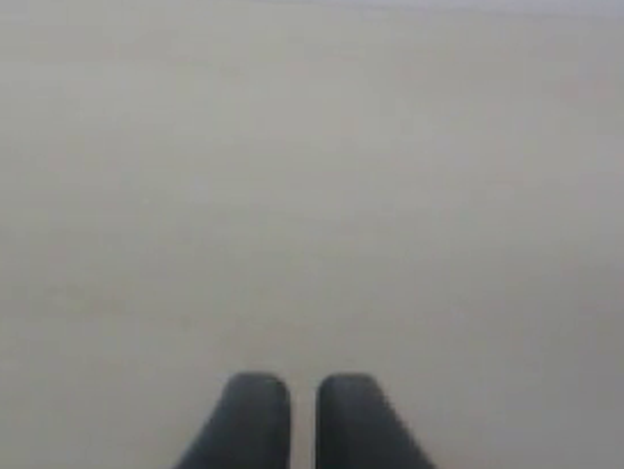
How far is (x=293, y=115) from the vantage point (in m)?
0.573

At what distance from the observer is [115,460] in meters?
0.377

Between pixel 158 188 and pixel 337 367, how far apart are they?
0.458ft

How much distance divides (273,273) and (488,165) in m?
0.137

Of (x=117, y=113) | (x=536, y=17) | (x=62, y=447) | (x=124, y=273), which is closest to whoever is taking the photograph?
(x=62, y=447)

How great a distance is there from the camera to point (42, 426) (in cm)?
38.8

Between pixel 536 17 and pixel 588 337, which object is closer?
pixel 588 337

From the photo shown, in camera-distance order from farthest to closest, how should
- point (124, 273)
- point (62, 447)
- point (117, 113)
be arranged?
point (117, 113) > point (124, 273) > point (62, 447)

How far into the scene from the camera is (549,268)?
47.8 cm

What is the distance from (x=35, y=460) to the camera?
1.231ft

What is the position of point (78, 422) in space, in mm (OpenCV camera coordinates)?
(-80, 64, 391)

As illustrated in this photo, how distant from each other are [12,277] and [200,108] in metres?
0.158

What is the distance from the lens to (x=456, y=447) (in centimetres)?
39.0

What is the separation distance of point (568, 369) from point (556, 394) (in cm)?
1.6

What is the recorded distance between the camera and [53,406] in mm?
396

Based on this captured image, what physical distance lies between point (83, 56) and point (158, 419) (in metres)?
0.283

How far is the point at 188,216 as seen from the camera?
1.623 ft

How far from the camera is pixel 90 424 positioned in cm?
39.0

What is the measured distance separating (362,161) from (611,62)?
19.3cm

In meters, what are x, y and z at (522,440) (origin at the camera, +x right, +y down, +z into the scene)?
(0.073, 0.071, 0.395)

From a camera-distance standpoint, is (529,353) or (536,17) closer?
(529,353)

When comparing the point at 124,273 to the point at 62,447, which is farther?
the point at 124,273

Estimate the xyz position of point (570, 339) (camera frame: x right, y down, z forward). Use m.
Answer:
(0.101, 0.041, 0.439)
